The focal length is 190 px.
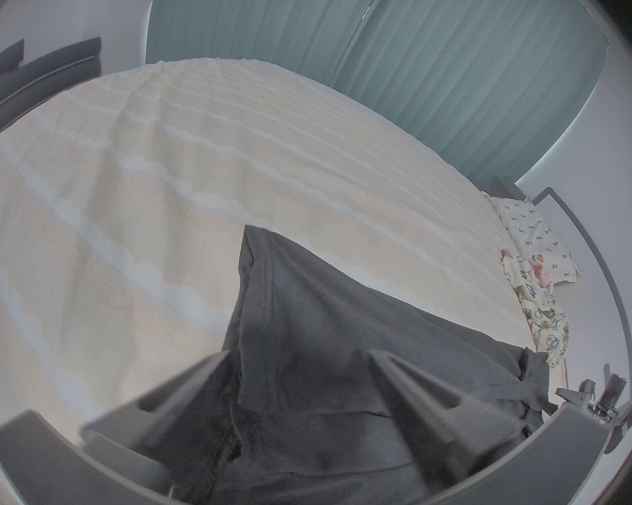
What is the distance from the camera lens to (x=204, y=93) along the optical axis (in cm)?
25.9

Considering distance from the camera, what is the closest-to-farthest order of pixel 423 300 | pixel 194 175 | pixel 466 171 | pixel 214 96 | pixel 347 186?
1. pixel 194 175
2. pixel 423 300
3. pixel 347 186
4. pixel 214 96
5. pixel 466 171

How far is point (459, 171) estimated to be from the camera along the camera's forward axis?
51.60 inches

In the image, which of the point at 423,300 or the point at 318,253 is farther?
the point at 423,300

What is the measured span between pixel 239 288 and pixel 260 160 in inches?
5.82

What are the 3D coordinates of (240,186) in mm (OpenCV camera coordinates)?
(-66, -59, 160)

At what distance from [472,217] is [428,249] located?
0.445m

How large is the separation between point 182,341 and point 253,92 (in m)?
0.480

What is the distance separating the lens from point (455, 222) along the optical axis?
37.8 centimetres

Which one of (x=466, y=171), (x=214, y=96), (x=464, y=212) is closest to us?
(x=214, y=96)

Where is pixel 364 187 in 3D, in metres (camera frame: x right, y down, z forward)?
(0.067, -0.088, 0.256)

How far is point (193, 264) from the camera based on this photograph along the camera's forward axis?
0.105 m

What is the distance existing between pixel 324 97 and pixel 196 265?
0.739m

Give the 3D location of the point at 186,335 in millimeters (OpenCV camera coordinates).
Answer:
(-66, 43, 82)

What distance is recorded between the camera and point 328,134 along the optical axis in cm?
33.0

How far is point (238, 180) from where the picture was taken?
0.533 feet

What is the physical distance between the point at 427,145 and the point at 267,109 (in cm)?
141.4

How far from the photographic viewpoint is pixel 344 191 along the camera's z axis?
0.749ft

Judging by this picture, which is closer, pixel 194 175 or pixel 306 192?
pixel 194 175

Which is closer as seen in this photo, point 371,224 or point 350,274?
point 350,274

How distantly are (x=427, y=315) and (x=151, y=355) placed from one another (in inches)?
8.73

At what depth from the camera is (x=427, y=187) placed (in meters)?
0.419

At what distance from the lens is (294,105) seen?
372mm
